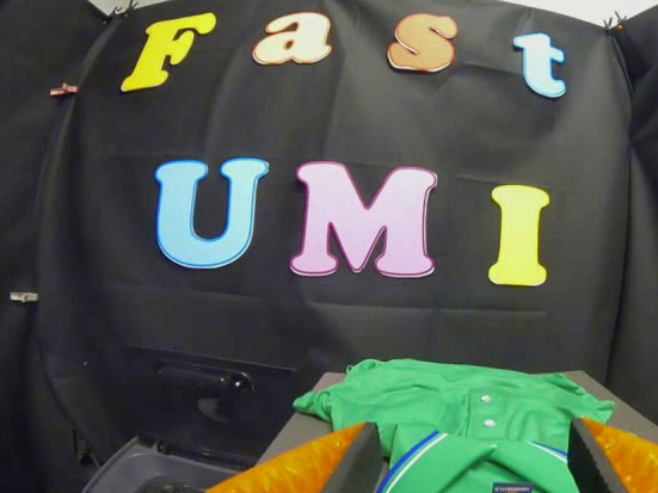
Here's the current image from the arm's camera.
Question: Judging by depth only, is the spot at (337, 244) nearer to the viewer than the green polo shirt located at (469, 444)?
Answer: no

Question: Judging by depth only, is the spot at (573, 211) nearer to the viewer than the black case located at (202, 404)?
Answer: no

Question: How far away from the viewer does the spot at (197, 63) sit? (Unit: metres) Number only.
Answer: 1.054

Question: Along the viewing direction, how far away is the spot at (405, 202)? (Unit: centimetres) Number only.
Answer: 98.0

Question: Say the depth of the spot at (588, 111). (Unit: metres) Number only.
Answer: 0.900

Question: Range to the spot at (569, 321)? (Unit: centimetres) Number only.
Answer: 88.1

